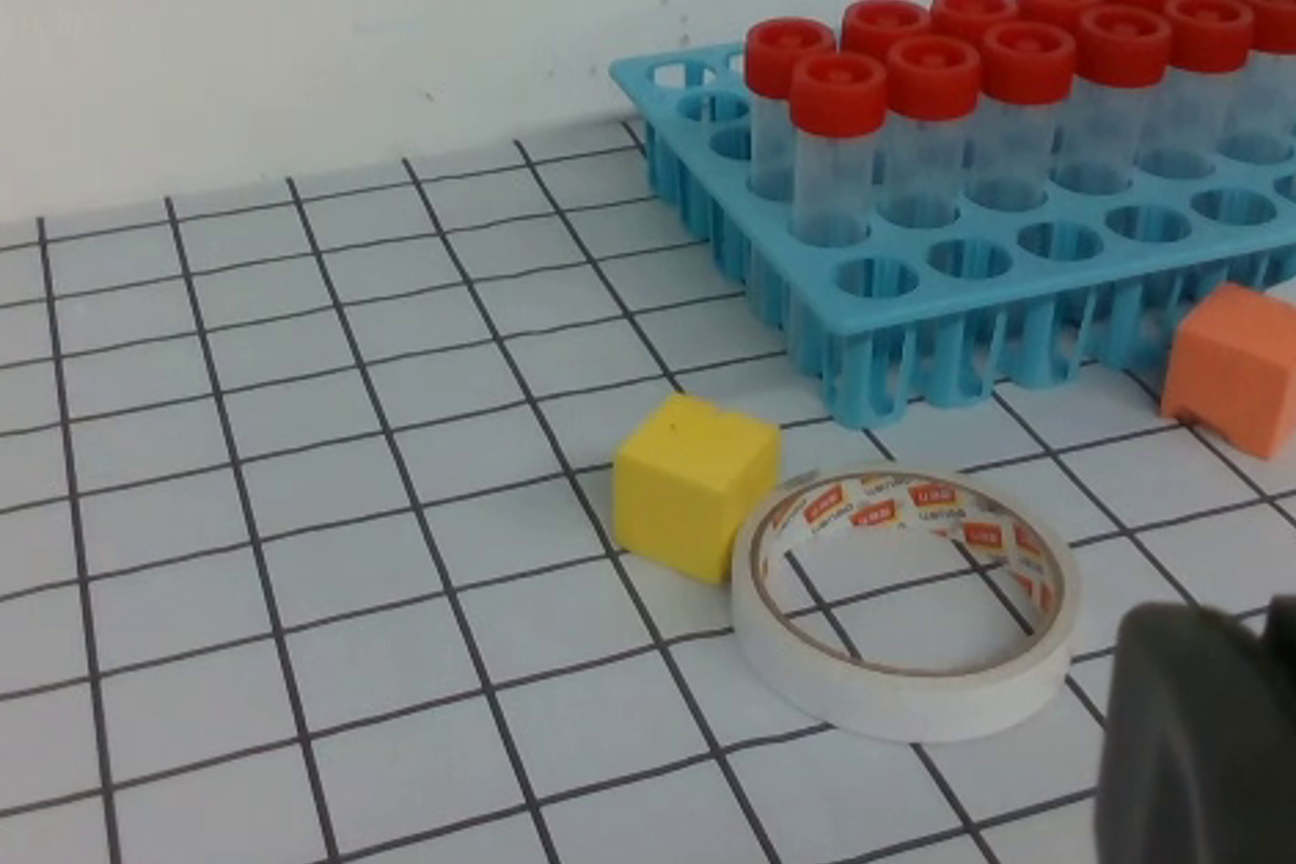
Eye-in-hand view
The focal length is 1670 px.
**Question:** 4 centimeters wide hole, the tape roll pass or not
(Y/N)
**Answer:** N

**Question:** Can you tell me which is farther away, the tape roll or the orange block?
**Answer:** the orange block

